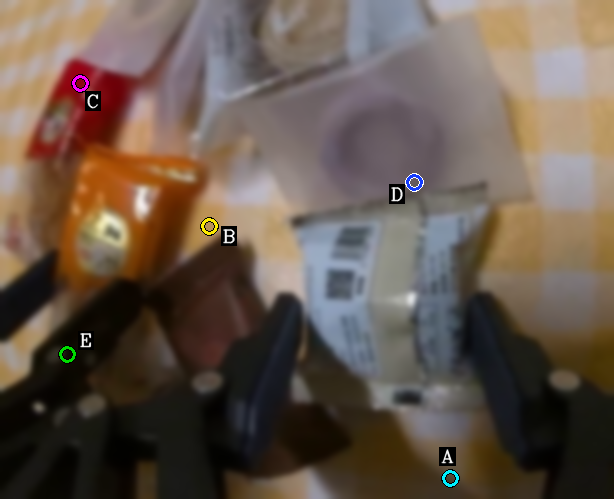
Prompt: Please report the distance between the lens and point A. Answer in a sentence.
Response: The camera is 12.2 centimetres from point A.

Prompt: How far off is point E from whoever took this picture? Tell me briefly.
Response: 11.5 centimetres, roughly.

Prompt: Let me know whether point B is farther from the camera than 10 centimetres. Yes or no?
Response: yes

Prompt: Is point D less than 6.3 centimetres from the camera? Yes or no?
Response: no

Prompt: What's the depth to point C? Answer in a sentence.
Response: The depth is 17.8 centimetres.

